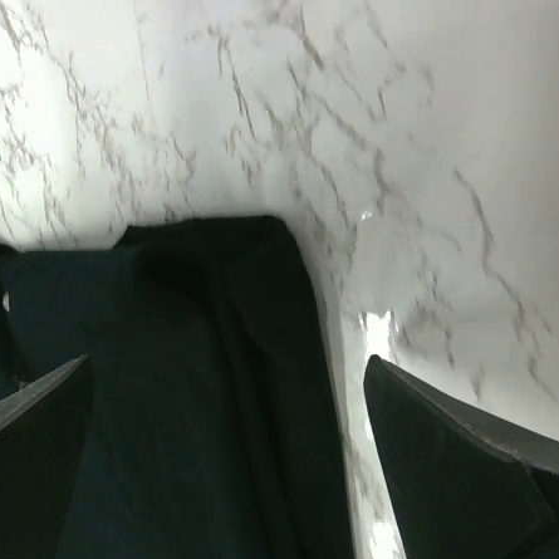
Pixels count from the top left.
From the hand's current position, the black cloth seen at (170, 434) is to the left.
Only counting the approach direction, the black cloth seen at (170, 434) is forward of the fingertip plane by 0.006 m.
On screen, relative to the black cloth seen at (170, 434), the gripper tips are higher.
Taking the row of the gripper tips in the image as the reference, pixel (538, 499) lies below it.
